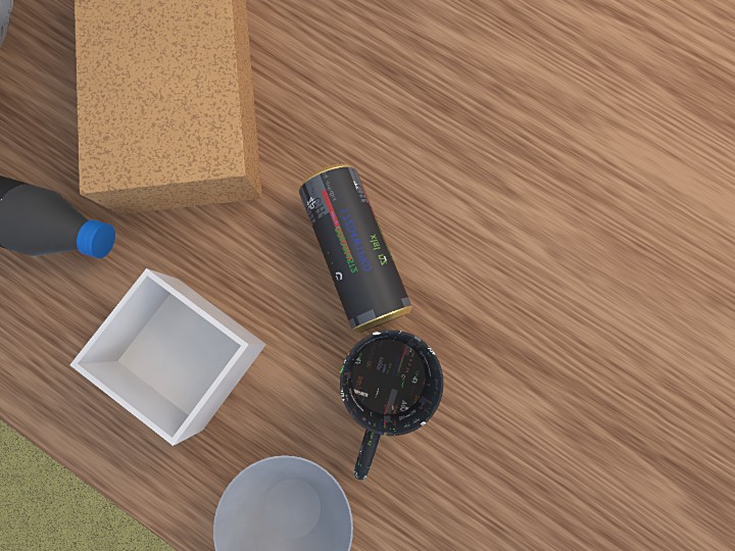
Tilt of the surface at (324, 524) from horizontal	54°
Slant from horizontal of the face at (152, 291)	90°
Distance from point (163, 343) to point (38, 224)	13.5 cm
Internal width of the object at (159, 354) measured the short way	8.1 cm
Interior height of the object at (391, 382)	5.8 cm
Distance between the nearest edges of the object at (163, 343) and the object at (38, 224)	5.4 cm
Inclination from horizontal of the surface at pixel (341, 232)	13°
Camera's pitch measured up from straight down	8°
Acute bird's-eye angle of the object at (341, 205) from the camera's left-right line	69°
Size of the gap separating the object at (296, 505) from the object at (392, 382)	1.3 cm
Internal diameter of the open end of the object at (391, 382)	7.2 cm
